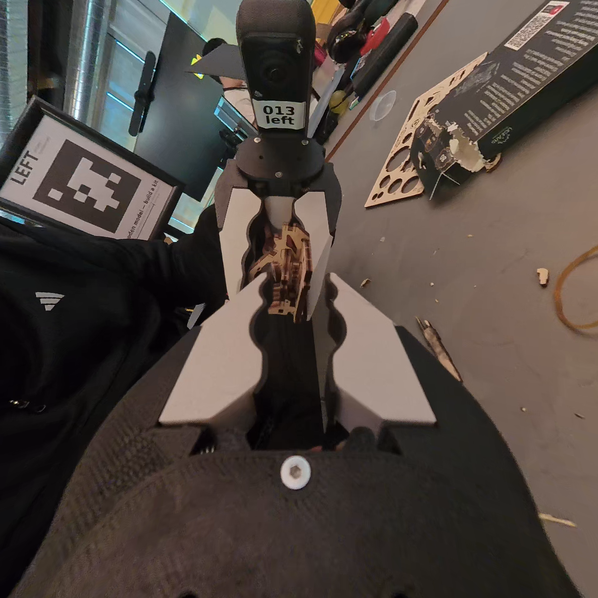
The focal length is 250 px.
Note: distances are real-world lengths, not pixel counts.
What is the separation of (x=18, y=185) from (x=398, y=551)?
808 mm

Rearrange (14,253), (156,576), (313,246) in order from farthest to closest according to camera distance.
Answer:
(14,253) > (313,246) > (156,576)

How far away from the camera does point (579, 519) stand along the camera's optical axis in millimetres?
102

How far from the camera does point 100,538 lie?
0.041 metres

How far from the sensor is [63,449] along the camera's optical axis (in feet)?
0.720

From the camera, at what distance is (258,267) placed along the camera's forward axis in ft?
0.564

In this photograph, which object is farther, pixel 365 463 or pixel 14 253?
pixel 14 253

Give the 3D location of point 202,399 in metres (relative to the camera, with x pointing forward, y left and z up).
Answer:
(0.067, 0.026, -0.027)

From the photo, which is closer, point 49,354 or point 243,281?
point 243,281

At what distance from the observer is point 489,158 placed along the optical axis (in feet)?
0.658

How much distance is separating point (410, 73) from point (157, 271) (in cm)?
50.4

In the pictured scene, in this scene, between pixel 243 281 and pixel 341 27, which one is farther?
pixel 341 27

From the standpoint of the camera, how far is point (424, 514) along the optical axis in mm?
44

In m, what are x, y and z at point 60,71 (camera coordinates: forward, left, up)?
(3.286, 3.127, 2.984)

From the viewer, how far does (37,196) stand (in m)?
0.531

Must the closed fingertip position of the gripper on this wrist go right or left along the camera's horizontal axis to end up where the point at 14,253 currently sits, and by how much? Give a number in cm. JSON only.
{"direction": "left", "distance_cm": 31.5}

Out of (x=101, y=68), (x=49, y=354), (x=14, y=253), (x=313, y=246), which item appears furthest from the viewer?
(x=101, y=68)

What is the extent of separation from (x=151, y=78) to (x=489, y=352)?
397.0cm

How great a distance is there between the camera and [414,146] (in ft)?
0.880

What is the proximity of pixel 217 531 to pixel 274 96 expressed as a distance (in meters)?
0.226

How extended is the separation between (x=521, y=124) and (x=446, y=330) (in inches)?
6.28

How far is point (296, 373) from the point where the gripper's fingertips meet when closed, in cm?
19.0

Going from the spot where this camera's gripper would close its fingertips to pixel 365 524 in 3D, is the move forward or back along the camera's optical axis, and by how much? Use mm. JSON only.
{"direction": "back", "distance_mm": 110}

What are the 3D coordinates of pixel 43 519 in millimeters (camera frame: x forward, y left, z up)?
(191, 194, -167)

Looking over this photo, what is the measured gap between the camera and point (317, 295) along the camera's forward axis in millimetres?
175

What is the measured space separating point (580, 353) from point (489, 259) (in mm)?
76

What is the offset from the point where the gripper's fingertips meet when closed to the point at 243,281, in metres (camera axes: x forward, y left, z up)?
(0.017, 0.038, -0.003)
